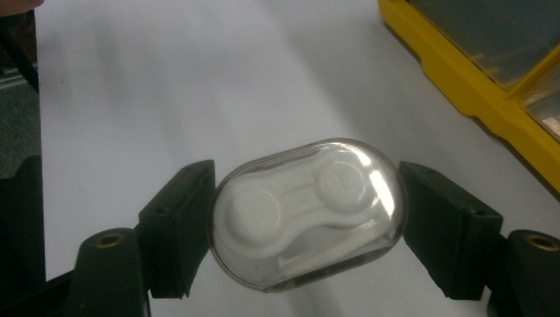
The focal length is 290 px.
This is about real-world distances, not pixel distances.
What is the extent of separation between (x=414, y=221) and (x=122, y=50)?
25.1 cm

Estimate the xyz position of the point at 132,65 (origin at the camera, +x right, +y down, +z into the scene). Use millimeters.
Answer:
(-117, -74, 227)

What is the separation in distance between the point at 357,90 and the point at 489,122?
0.093m

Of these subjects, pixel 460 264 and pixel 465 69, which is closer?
pixel 460 264

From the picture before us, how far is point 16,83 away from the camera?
1.054 meters

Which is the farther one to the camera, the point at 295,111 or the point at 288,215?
the point at 295,111

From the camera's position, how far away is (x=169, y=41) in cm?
24.1

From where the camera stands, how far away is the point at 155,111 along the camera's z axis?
20.6cm

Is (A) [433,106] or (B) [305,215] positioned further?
(A) [433,106]

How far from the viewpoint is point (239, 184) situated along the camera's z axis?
0.077 meters

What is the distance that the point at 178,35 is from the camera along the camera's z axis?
24.6cm

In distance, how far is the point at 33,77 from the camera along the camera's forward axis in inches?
9.00

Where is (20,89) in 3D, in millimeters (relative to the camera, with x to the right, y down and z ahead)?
(-946, -253, 1042)

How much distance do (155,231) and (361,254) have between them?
0.049 metres

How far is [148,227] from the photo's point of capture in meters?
0.062

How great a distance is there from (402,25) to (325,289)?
0.212 m

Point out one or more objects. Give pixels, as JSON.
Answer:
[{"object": "small clear oval case", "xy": [307, 213]}]

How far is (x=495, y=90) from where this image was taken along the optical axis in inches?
7.68
